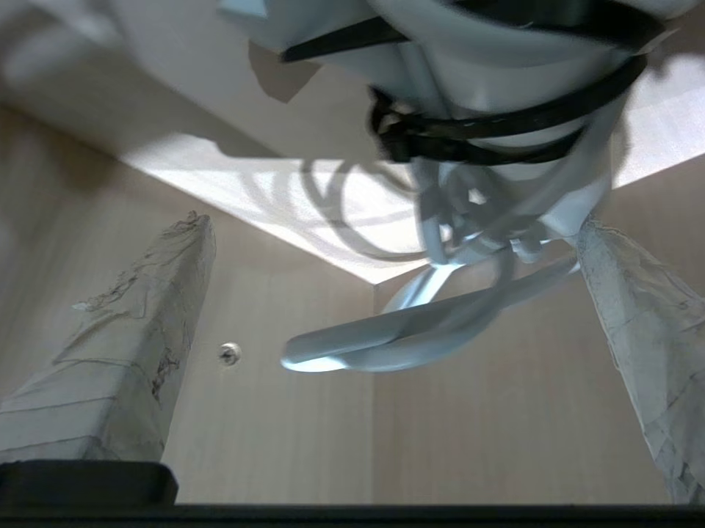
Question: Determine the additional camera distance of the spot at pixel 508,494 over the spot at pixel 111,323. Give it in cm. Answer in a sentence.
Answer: Relative to the camera, the spot at pixel 508,494 is deeper than the spot at pixel 111,323 by 8.5 centimeters.

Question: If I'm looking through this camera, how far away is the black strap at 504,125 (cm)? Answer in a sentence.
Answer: Judging by eye, the black strap at 504,125 is 8.0 centimeters from the camera.

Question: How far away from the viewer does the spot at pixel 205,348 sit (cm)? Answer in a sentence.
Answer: In this image, the depth of the spot at pixel 205,348 is roughly 16.2 centimeters.

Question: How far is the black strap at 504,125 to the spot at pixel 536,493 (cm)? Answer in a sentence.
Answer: As the crow flies, the black strap at 504,125 to the spot at pixel 536,493 is 13.3 centimeters.

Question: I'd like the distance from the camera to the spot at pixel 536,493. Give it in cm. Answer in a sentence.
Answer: The scene depth at the spot at pixel 536,493 is 15.7 centimeters.

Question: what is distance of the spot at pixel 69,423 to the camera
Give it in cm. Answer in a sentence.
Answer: The spot at pixel 69,423 appears at a camera distance of 6.4 centimeters.

